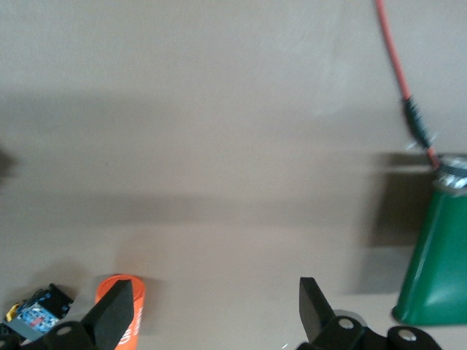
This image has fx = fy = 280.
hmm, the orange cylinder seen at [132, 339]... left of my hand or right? left
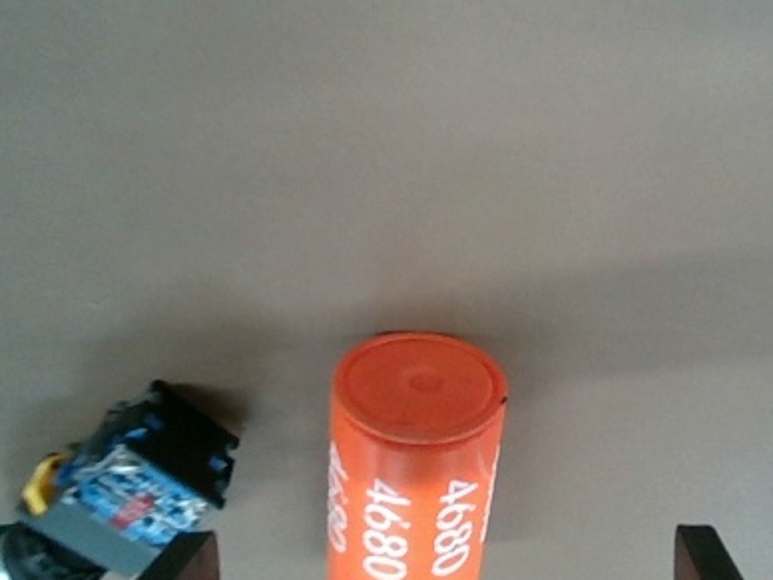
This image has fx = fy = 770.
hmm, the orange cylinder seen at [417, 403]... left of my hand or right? left
